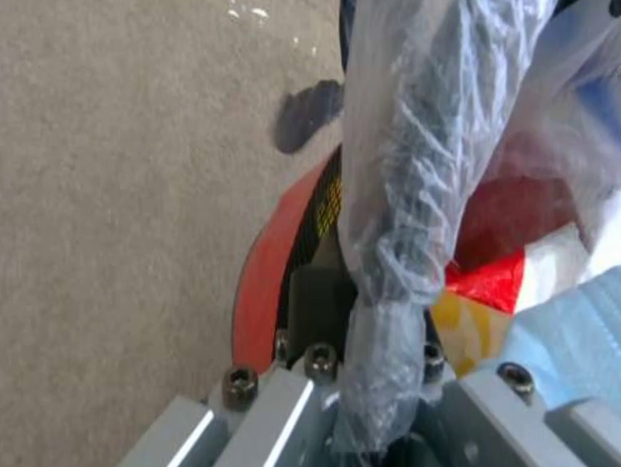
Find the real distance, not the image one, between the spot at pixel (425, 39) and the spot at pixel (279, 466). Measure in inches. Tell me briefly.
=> Estimated: 2.8in.
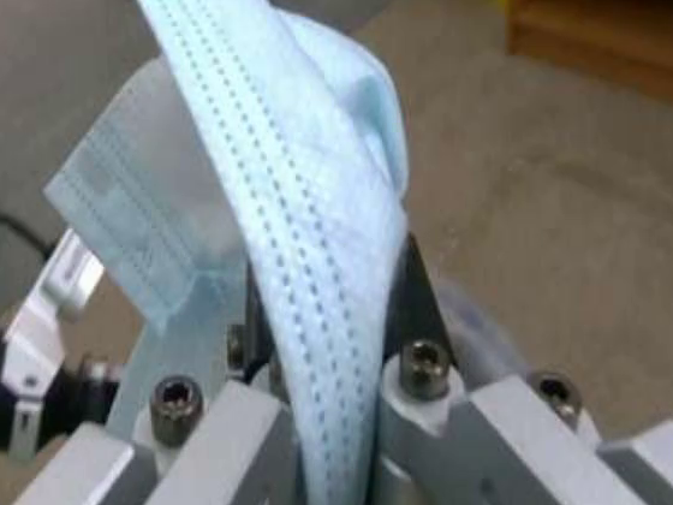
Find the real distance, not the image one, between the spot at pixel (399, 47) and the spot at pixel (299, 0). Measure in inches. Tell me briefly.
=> Estimated: 14.9in.
